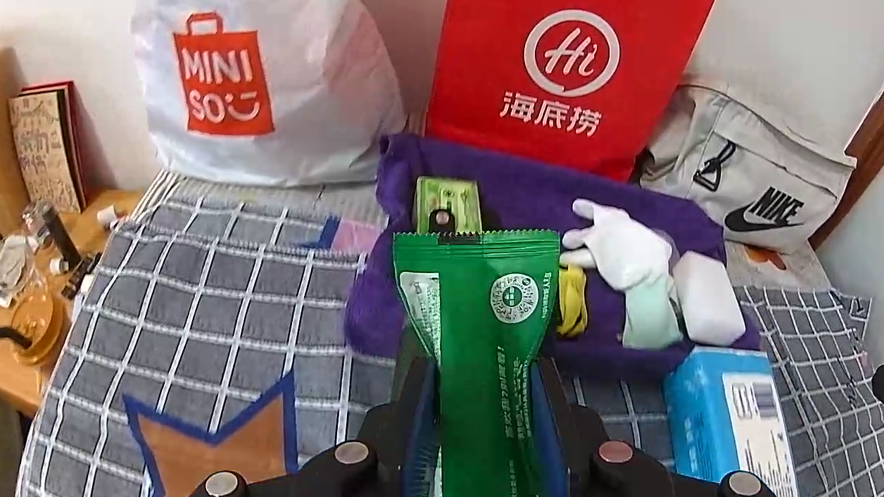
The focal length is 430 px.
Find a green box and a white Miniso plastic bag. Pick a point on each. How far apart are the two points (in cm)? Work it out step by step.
Green box: pixel (450, 200), depth ≈ 36.8 cm
White Miniso plastic bag: pixel (255, 19), depth ≈ 22.0 cm
Difference across the image ≈ 15.8 cm
Depth difference = 36.8 − 22.0 = 14.8 cm
Straight-line distance = √(difference across the image² + depth difference²) = √(15.8² + 14.8²) = 21.6 cm
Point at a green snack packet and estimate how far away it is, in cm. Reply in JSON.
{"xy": [488, 420], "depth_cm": 11.4}
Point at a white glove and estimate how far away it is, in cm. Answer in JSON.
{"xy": [623, 245], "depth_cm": 34.3}
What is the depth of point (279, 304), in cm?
29.6
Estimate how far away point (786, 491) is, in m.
0.224
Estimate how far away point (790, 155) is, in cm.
41.9
